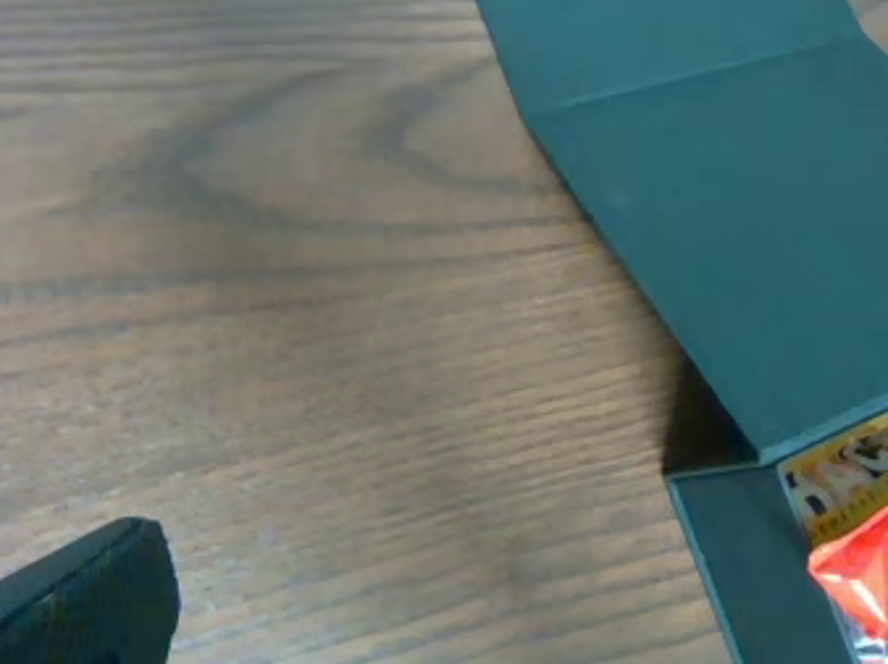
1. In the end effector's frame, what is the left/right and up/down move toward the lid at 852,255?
11.7 centimeters to the right / 7.4 centimeters down.
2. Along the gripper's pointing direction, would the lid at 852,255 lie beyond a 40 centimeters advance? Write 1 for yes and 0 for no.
0
